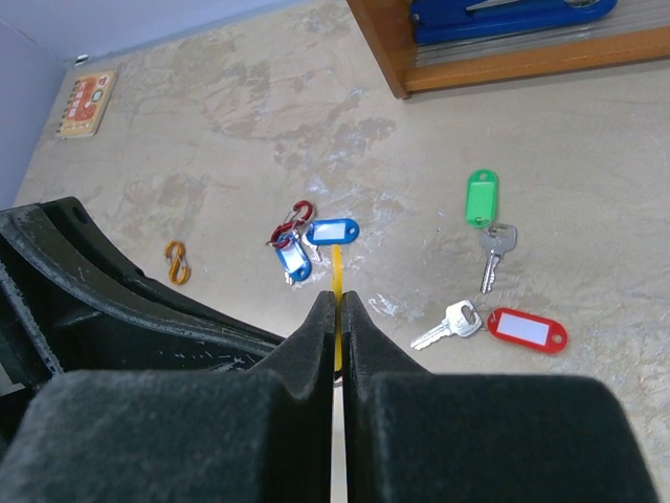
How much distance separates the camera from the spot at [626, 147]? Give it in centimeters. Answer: 27.9
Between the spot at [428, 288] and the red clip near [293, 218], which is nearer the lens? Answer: spot at [428, 288]
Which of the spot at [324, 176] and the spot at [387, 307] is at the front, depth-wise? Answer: spot at [387, 307]
